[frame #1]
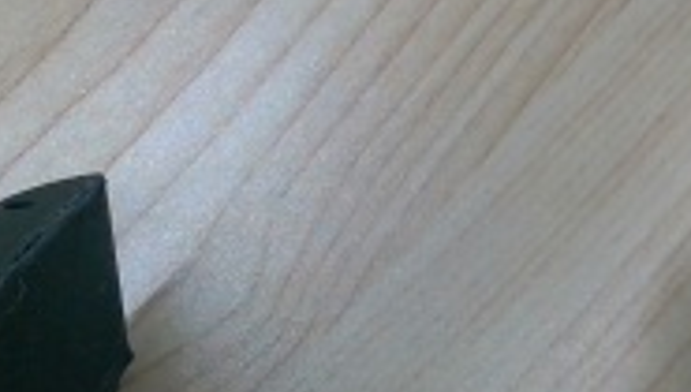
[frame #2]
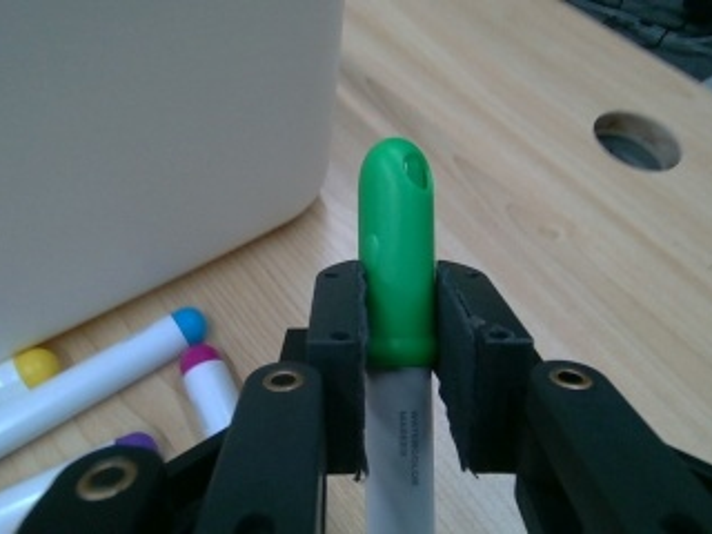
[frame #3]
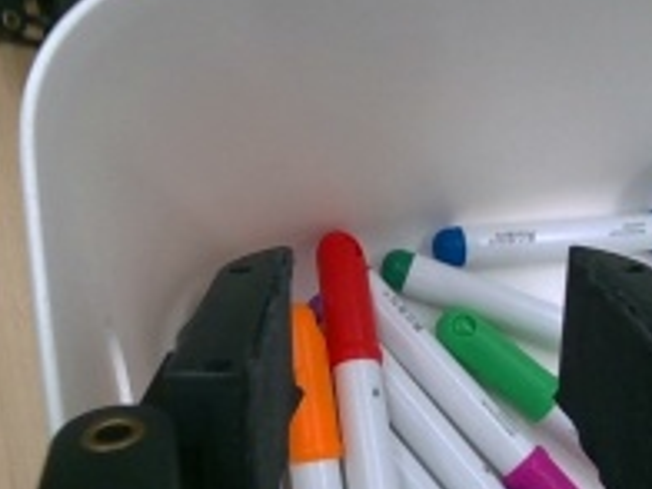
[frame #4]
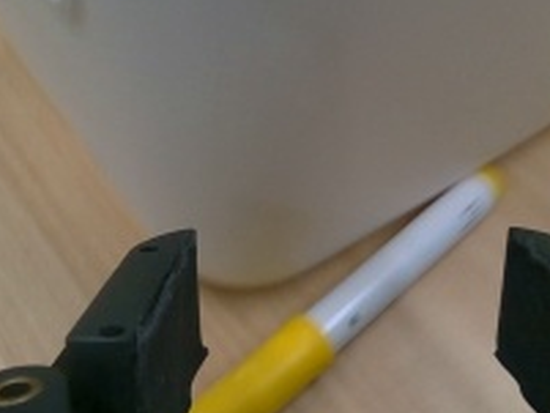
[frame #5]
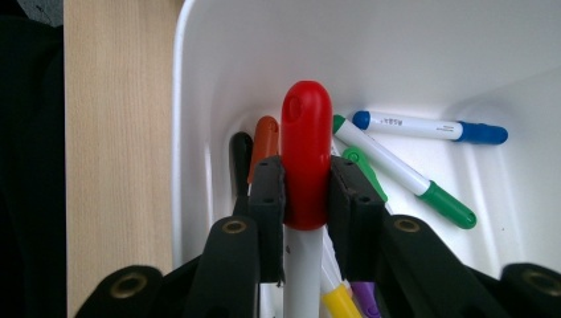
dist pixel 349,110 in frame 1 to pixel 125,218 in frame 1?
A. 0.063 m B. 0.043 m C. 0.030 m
B. 0.043 m
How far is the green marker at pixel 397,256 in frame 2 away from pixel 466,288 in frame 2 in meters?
0.015 m
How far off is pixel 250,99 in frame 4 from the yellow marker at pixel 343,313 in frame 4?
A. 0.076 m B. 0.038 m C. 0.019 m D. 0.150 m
A. 0.076 m
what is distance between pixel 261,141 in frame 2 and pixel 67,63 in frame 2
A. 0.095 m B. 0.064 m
B. 0.064 m
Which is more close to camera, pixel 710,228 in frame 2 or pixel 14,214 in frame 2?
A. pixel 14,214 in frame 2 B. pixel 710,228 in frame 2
A. pixel 14,214 in frame 2
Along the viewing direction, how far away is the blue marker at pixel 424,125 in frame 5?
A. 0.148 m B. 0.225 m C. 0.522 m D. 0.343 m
B. 0.225 m
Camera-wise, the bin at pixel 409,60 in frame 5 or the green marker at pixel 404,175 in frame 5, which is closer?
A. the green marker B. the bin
B. the bin
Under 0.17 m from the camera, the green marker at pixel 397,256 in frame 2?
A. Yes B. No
A. Yes
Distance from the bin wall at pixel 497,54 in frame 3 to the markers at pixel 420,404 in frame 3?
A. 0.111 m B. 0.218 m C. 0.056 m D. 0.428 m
A. 0.111 m
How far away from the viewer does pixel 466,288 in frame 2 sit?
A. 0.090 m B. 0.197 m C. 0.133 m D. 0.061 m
A. 0.090 m
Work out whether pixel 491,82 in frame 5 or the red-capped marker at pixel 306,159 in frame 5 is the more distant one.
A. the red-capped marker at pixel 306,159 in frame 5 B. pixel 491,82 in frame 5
B. pixel 491,82 in frame 5
